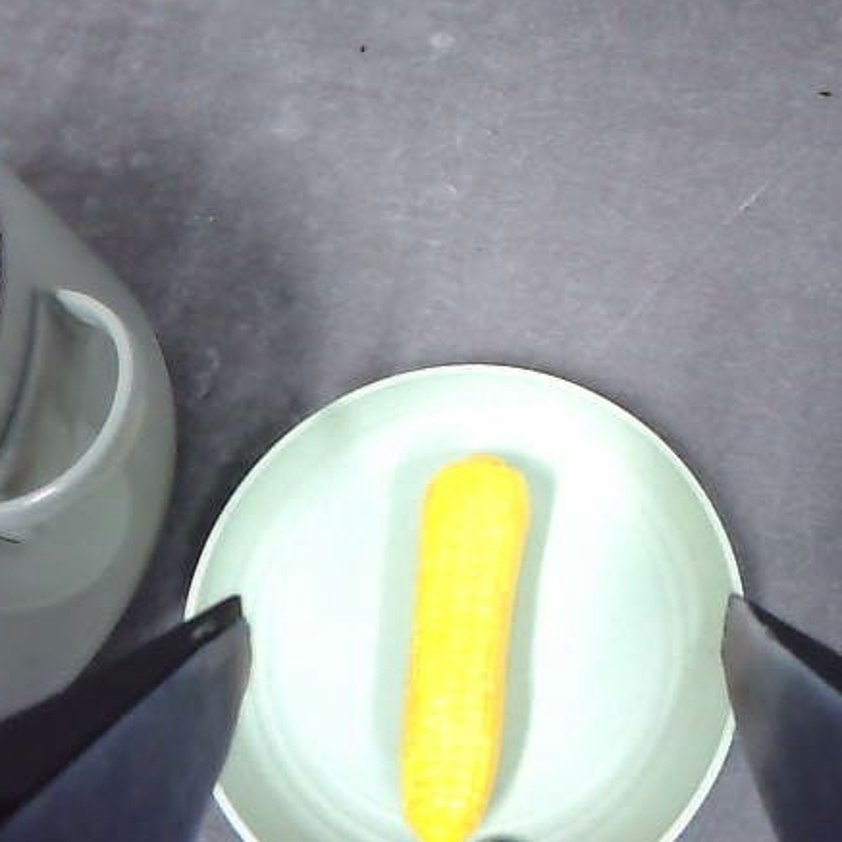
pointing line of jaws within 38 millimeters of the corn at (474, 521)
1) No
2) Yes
1
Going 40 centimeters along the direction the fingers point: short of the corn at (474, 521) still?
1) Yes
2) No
2
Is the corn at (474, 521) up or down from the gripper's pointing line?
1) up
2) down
2
